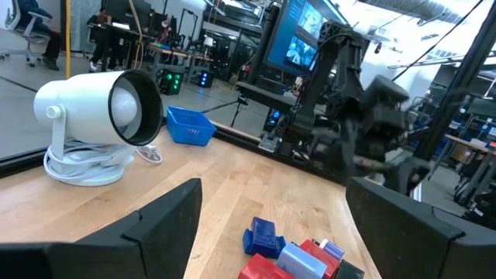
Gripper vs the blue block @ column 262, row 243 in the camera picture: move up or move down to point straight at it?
down
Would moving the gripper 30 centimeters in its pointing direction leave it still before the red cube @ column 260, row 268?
Nope
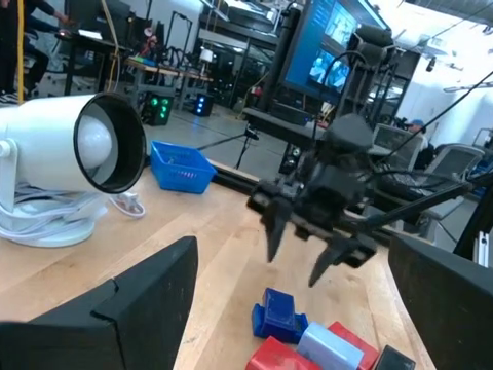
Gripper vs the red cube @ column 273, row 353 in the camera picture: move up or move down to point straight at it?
down
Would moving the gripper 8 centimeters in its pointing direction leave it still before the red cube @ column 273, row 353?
Yep
